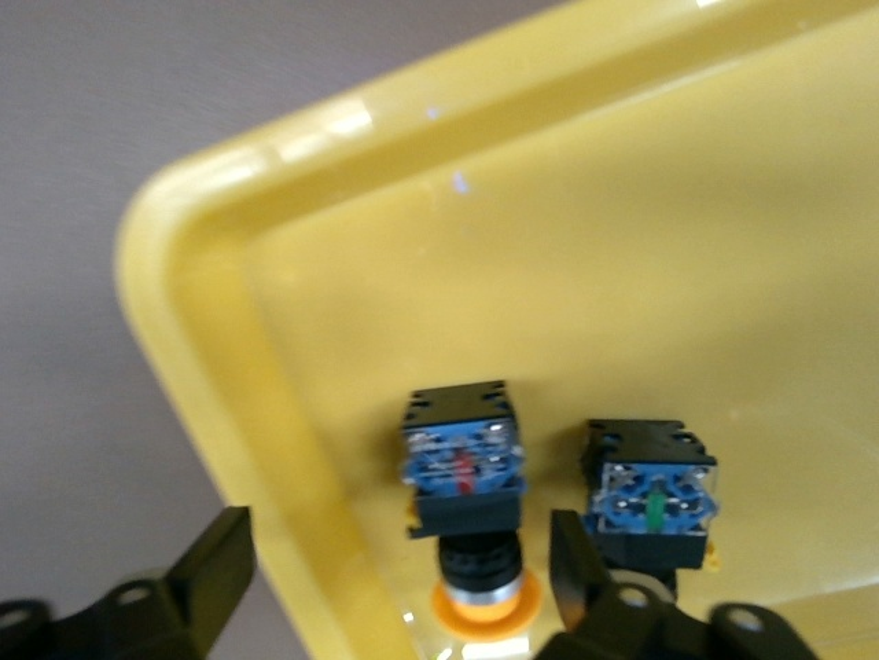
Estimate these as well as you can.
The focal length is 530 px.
You point straight at the round orange-yellow cap at column 475, row 619 after moving 2 centimeters to the right and 4 centimeters down.
